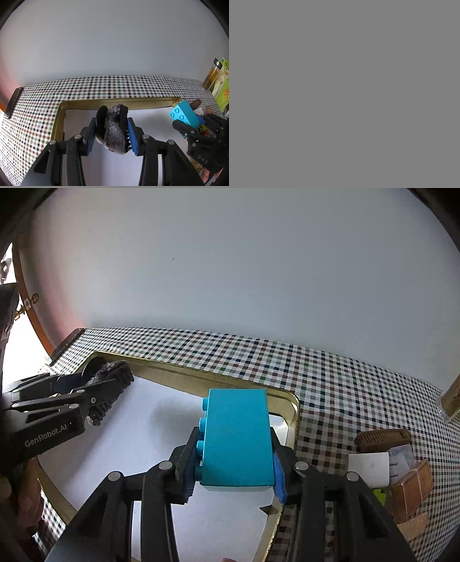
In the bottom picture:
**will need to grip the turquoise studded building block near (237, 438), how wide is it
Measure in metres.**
0.039 metres

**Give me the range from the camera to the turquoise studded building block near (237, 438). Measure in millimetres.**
About 97 millimetres from the camera.

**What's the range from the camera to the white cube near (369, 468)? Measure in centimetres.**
Maybe 14.3 centimetres.

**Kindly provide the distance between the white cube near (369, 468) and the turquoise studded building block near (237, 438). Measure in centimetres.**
roughly 18.0 centimetres

